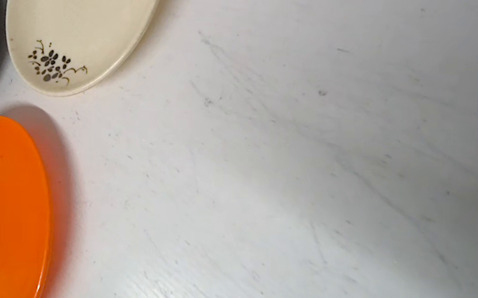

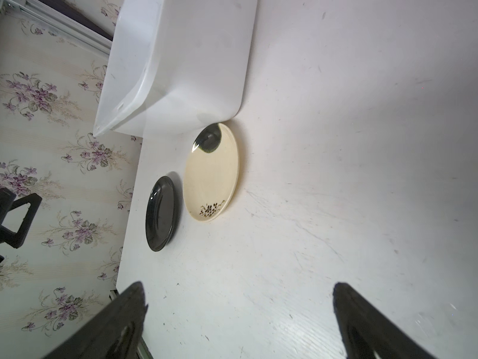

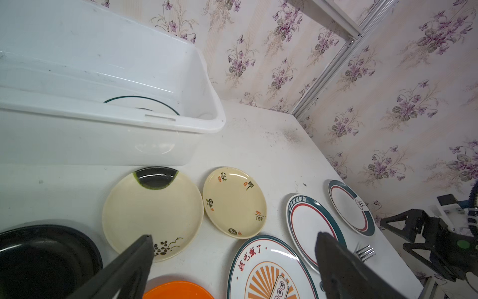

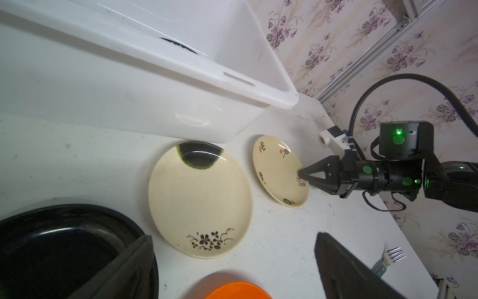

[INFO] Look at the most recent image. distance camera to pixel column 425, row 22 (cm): 58.5
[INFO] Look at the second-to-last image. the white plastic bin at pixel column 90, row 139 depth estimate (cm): 23.6
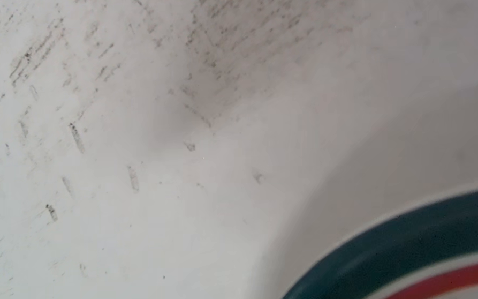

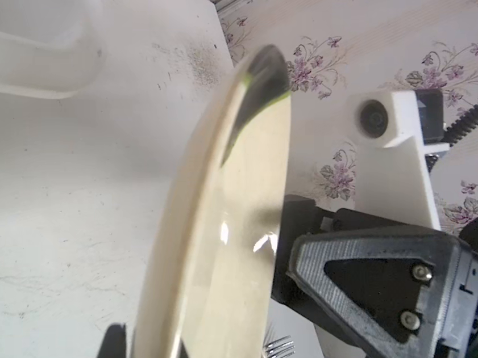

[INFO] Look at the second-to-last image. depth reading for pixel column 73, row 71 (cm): 14.3
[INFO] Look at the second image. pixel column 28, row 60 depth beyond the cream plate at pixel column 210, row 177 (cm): 20.5
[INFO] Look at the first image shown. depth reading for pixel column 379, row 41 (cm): 17.6
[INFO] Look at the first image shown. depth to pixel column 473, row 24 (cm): 16.5
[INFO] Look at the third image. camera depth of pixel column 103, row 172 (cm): 28.9
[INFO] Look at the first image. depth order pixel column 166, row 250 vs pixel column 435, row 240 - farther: pixel column 166, row 250
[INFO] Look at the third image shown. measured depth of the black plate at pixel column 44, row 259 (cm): 19.5
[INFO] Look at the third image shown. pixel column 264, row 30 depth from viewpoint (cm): 57.2
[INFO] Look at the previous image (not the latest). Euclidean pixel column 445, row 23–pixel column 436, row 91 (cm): 1.5
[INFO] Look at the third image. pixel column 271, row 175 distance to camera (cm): 48.6
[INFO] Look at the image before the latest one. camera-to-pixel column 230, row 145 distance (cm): 12.0
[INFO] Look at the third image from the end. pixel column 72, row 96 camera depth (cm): 16.4
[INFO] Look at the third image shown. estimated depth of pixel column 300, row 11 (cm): 57.0
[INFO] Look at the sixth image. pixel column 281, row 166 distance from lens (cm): 18.8
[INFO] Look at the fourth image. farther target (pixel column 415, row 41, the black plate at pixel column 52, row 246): pixel column 415, row 41
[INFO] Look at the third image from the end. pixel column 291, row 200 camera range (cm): 33.3
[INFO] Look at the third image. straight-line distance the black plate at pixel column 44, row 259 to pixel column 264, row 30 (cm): 70.0
